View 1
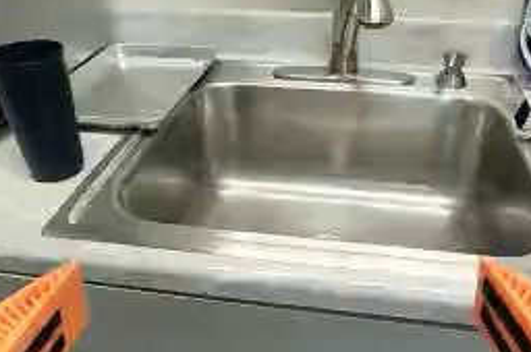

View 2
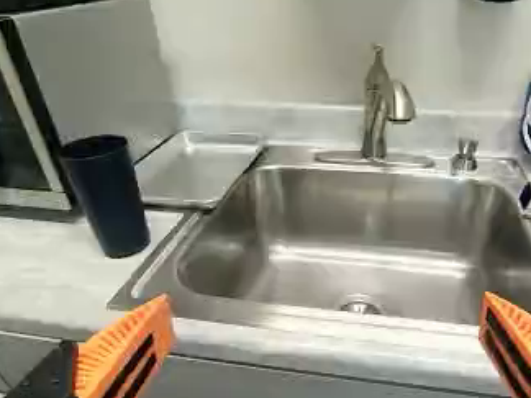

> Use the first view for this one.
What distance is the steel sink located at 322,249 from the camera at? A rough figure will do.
0.52 m
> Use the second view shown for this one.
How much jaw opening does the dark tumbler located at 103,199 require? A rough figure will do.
0.08 m
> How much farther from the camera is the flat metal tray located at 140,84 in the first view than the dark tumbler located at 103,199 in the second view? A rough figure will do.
0.34 m
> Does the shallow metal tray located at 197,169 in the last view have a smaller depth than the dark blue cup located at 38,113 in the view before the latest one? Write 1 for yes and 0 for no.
0
